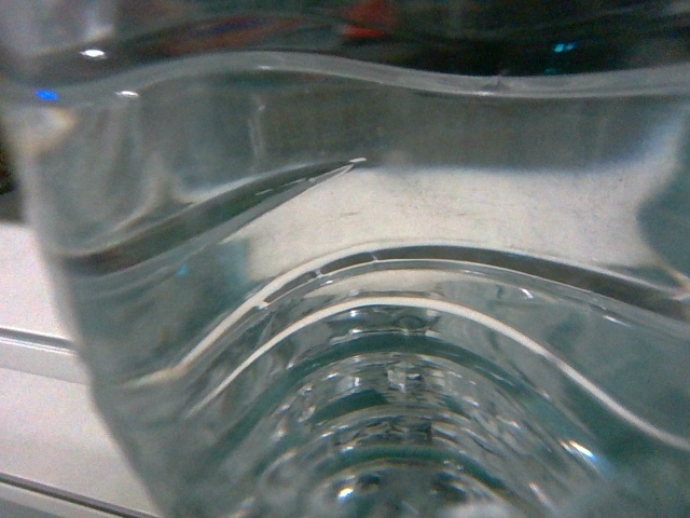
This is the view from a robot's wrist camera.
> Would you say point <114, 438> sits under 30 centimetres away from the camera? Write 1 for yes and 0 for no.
1
